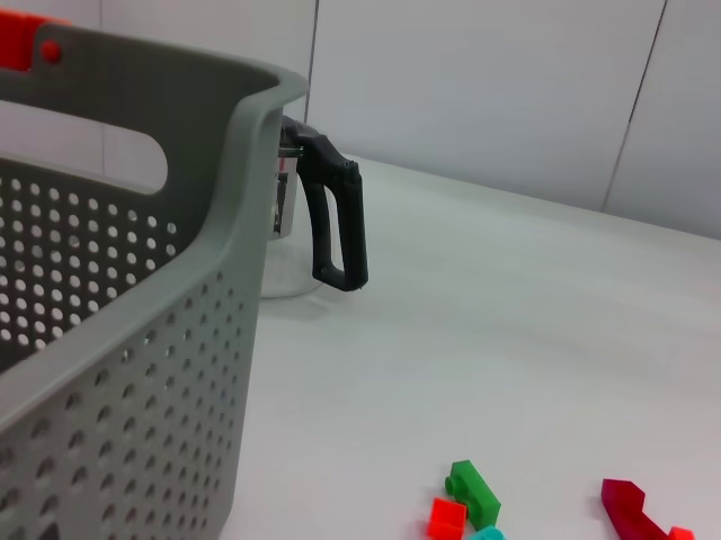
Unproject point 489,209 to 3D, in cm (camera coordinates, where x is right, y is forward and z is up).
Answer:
(14.8, 74.3, 6.7)

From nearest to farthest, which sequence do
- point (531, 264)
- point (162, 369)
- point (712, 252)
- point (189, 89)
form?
point (162, 369) → point (189, 89) → point (531, 264) → point (712, 252)

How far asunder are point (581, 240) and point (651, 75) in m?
0.211

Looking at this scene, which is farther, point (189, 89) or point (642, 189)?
point (642, 189)

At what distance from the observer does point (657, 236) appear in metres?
0.736

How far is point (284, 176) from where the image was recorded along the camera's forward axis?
0.469 meters

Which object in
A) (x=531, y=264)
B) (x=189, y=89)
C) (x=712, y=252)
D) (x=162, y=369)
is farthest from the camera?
(x=712, y=252)

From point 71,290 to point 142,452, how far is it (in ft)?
0.544

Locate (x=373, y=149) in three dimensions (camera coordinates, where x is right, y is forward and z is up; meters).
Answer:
(0.027, 0.870, 0.155)

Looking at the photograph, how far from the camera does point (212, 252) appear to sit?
0.609 ft

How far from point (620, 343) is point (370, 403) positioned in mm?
216

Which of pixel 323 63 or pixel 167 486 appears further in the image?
pixel 323 63

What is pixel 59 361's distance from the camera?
13.3 cm

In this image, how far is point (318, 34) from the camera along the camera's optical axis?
32.66 inches

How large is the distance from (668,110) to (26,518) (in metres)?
0.774

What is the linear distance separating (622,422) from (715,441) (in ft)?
0.179

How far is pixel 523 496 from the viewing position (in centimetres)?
34.8

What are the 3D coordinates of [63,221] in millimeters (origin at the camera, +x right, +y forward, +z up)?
(-132, 317, 23)

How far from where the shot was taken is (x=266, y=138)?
0.215 meters

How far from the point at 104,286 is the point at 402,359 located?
7.90 inches

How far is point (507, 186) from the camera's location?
2.769ft

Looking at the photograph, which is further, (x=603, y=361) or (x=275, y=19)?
(x=275, y=19)

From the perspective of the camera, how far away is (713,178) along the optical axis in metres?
0.764
